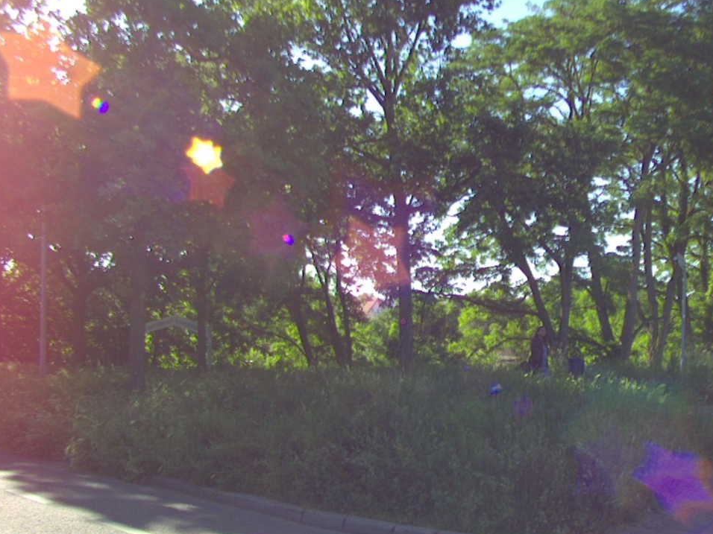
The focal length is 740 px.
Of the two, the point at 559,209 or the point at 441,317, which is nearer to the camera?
the point at 559,209

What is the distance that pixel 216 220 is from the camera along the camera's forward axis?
39.2ft

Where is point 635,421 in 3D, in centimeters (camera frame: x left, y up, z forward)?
(-279, -149, 710)

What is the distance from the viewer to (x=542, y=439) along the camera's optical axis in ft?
20.4

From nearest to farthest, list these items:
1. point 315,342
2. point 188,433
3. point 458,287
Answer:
point 188,433, point 458,287, point 315,342

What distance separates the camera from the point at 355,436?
7.16m

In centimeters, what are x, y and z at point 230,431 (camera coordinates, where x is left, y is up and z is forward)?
(142, -183, 852)

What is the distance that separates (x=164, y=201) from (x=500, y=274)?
2222 cm

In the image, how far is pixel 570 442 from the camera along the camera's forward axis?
640 cm

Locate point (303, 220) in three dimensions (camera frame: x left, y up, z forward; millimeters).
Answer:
(780, 676, 11591)

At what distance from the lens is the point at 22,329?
41093 millimetres

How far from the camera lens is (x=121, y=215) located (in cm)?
1248

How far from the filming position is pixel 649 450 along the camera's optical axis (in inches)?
263

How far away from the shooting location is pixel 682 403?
7.73 m

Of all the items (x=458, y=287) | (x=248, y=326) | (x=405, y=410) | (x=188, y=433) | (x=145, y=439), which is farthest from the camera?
(x=248, y=326)

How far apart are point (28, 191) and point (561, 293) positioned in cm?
1992

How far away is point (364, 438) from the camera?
282 inches

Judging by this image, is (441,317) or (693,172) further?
(693,172)

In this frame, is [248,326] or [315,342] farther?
[315,342]

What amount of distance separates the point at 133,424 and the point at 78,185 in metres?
3.85

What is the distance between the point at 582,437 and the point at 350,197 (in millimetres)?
13752

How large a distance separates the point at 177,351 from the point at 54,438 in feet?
84.4

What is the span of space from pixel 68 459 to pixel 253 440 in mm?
3533
